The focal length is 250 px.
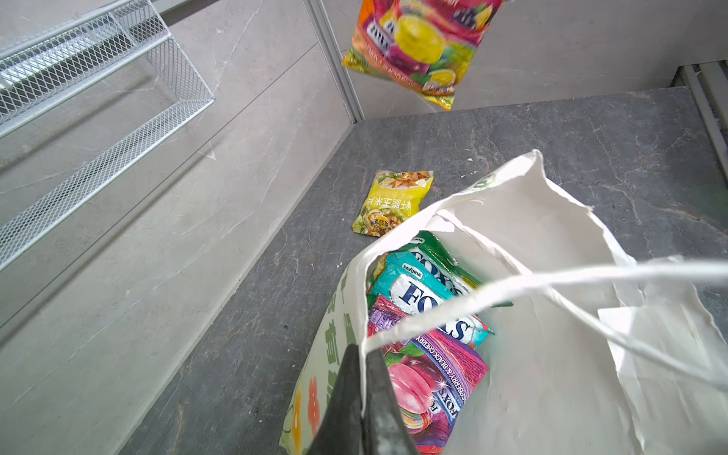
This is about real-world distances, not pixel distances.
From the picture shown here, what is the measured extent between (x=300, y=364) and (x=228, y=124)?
1.473 feet

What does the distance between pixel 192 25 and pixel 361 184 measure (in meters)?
0.419

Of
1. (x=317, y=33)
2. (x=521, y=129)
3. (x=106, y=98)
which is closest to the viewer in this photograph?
(x=106, y=98)

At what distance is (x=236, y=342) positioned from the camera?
448 mm

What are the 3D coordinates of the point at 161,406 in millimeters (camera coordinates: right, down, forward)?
(-336, 297, 423)

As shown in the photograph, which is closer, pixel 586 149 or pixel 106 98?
pixel 106 98

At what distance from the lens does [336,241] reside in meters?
0.517

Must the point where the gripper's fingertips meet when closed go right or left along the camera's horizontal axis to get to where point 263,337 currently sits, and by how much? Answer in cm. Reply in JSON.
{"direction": "left", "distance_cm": 17.1}

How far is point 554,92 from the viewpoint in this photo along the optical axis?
0.590m

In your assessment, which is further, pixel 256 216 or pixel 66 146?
pixel 256 216

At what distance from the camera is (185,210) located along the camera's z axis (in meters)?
0.475

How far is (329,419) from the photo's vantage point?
0.202ft

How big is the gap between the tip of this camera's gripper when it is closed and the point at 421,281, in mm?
170

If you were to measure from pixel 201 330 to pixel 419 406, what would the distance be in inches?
18.28

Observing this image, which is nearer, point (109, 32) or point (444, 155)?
point (109, 32)

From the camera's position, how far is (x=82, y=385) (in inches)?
15.11

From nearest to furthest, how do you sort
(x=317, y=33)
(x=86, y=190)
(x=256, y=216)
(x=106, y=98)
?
(x=86, y=190) < (x=106, y=98) < (x=256, y=216) < (x=317, y=33)

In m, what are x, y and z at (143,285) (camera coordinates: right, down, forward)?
(-0.375, 0.112, 0.434)

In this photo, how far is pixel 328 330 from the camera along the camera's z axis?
11.8 centimetres

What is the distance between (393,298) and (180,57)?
0.413 m

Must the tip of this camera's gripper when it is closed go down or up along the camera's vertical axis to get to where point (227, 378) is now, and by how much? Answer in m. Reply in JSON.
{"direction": "down", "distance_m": 0.195}

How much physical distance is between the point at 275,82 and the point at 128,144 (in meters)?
0.338

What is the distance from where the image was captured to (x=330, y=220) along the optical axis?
0.564 m

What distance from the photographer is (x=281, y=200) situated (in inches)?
25.51

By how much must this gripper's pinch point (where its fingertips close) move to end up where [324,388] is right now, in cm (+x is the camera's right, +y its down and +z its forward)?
(-1.7, 2.1, 1.9)

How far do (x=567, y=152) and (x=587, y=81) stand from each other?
23.4cm

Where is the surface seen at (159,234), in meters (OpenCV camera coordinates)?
(-0.358, 0.032, 0.445)
